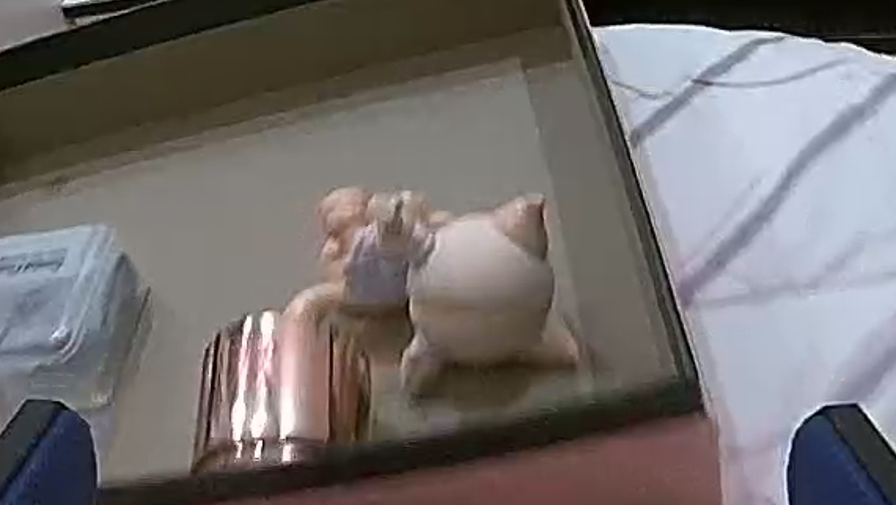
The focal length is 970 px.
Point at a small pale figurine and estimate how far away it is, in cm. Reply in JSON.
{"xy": [484, 282], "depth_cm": 25.3}
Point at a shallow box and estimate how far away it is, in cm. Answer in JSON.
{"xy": [433, 62], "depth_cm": 39.1}
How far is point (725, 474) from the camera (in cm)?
22.6
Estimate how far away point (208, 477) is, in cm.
20.0
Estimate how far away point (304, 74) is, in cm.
39.9
